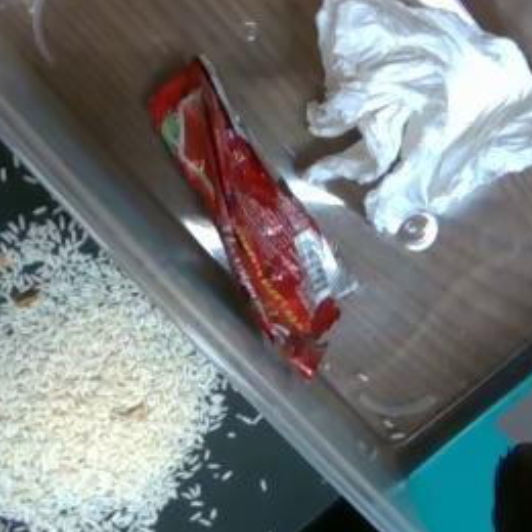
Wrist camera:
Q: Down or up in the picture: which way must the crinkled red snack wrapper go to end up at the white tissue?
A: Up.
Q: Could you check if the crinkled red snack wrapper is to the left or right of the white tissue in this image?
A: Left.
